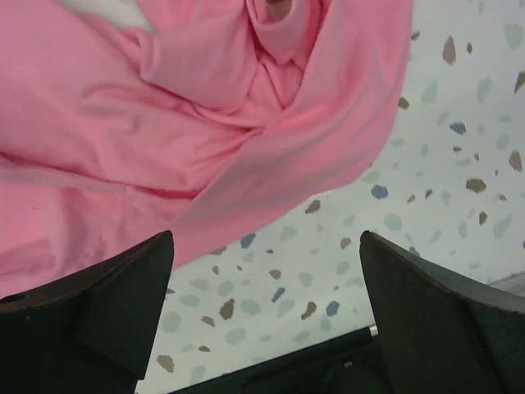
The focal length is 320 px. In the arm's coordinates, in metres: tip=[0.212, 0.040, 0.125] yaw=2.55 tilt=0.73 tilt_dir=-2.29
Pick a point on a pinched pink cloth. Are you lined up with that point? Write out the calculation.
Pinched pink cloth: pixel (194, 129)
Where the gripper would land if it went straight down: (252, 204)
Error right in the picture ≈ -0.043 m
Error up in the picture ≈ 0.057 m
Picture right, in the arm's axes = (cos(yaw), sin(yaw)) = (cos(2.55), sin(2.55)) = (-0.830, 0.558)
Picture up, in the arm's axes = (-sin(yaw), cos(yaw)) = (-0.558, -0.830)
Move = error right * picture right + error up * picture up = -0.043 * (-0.830, 0.558) + 0.057 * (-0.558, -0.830) = (0.004, -0.071) m
Target = tip + move = (0.212, 0.040) + (0.004, -0.071) = (0.216, -0.031) m
Length of the move = sqrt(0.004^2 + (-0.071)^2) = 0.071 m
Lined up (within 0.02 m)? 0.071 >= 0.02, so no
